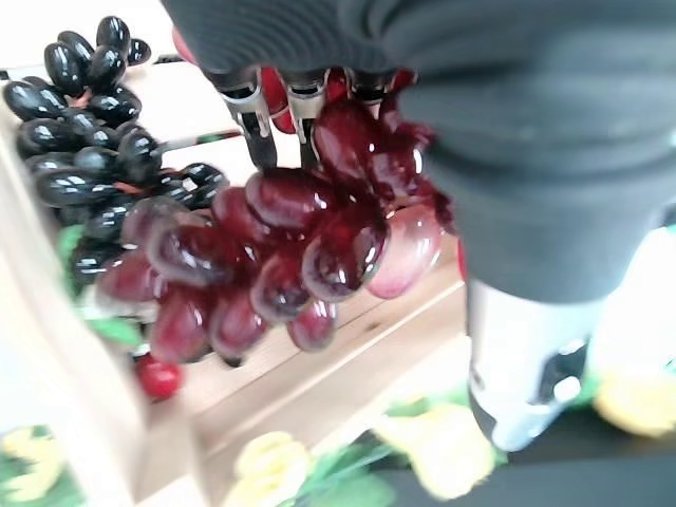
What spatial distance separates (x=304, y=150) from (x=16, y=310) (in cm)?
12.1

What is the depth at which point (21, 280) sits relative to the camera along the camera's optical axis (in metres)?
0.132

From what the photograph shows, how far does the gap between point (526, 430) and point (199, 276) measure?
0.077m

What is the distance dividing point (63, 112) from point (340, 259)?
0.235 m

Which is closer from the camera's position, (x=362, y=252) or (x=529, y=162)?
(x=529, y=162)

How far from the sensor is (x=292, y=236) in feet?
0.264

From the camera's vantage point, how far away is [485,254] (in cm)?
5.0

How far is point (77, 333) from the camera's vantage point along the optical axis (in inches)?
6.20

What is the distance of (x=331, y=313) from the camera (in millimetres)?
115

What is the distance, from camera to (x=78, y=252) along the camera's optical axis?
0.166 m

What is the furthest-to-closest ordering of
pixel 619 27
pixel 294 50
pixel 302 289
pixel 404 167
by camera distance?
pixel 404 167, pixel 302 289, pixel 294 50, pixel 619 27

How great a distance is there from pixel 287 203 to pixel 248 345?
0.039 metres

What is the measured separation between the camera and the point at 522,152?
0.126 ft

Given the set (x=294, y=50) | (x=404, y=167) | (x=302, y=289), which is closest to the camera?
(x=294, y=50)

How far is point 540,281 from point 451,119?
2.6cm

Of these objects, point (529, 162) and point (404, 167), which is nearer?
point (529, 162)

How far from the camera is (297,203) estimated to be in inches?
3.08

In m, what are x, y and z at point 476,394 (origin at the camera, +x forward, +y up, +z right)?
(0.068, -0.025, 0.027)

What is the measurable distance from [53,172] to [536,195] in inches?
8.38

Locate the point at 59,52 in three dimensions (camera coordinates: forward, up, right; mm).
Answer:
(209, 142, -183)

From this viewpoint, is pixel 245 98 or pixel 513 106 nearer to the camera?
pixel 513 106

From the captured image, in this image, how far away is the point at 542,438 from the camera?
14.1cm

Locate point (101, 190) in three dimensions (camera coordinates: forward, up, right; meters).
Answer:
(0.173, 0.043, -0.127)
